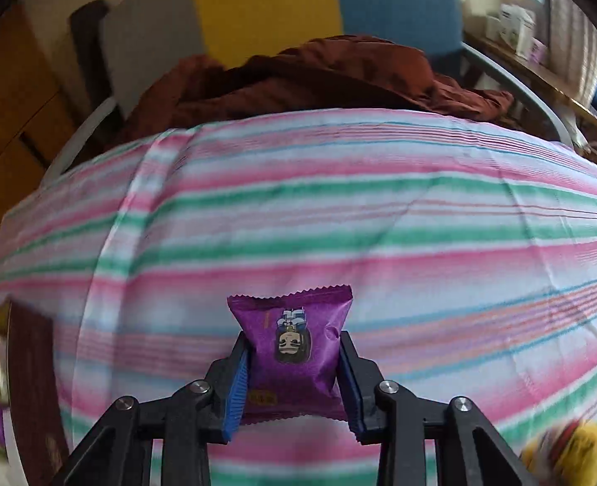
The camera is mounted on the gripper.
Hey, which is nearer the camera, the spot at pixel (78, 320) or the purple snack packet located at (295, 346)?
purple snack packet located at (295, 346)

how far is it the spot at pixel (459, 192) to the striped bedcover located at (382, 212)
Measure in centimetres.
7.2

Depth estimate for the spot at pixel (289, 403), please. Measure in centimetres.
8.8

